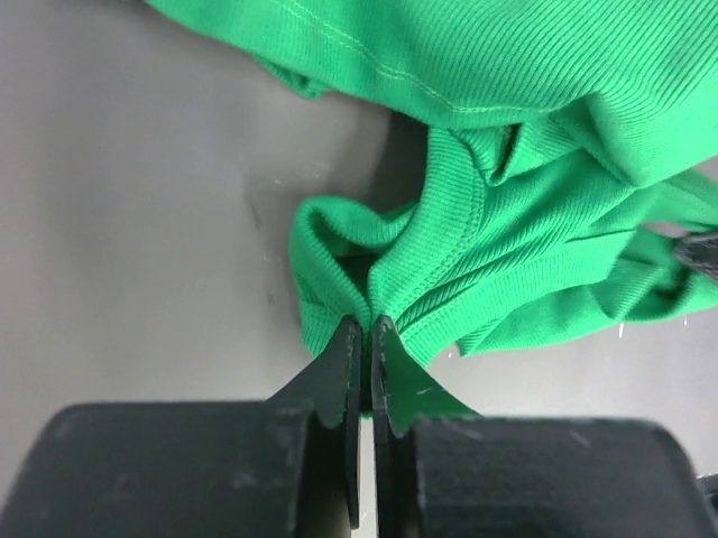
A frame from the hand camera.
Measured from the camera, the farther of the surface at (553,268) and the surface at (107,293) is the surface at (553,268).
Of the surface at (301,333) and the surface at (132,308), the one nearer the lens is the surface at (132,308).
The camera is separated from the surface at (202,118) by 14cm.
Measured point to point, the surface at (202,118) and the surface at (553,268) are 13cm apart.
